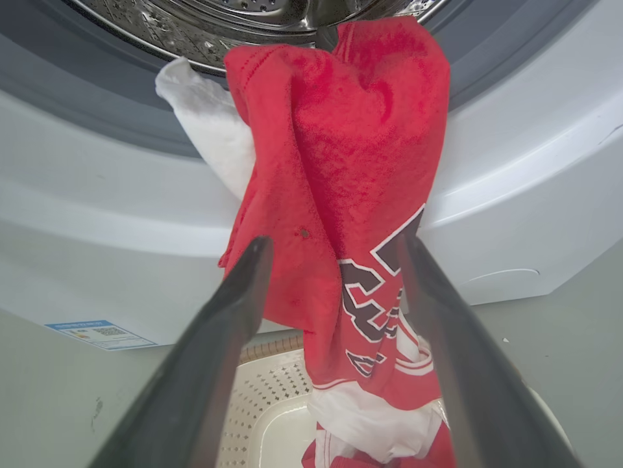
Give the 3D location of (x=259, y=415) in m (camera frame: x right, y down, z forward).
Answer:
(-0.061, 0.212, 0.383)

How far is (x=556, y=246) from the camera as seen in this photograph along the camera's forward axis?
274 millimetres

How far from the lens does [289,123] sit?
14.5cm

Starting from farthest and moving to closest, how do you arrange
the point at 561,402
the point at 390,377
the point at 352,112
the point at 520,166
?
the point at 561,402 > the point at 390,377 > the point at 520,166 > the point at 352,112

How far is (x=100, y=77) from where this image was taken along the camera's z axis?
0.175 metres

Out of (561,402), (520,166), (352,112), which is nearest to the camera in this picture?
(352,112)

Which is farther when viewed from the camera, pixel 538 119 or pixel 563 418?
pixel 563 418

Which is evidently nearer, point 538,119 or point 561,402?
point 538,119

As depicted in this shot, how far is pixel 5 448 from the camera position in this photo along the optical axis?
17.03 inches

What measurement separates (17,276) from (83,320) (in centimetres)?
9.8

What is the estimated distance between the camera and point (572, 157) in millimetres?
185

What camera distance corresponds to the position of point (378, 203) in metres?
0.170

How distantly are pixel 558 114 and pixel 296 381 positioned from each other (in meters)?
0.344

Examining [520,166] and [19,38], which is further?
[520,166]

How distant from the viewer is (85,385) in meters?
0.460

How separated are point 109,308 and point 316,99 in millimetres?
302

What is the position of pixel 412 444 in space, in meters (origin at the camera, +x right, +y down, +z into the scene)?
(0.111, 0.234, 0.347)

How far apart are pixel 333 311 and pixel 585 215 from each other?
0.217 m

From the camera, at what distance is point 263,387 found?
35.7cm

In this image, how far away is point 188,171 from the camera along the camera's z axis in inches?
8.38

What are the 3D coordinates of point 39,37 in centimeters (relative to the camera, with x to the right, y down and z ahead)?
(-13.8, -9.9, 16.3)

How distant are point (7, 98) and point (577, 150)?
324 millimetres

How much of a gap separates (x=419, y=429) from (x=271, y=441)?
17.4 cm
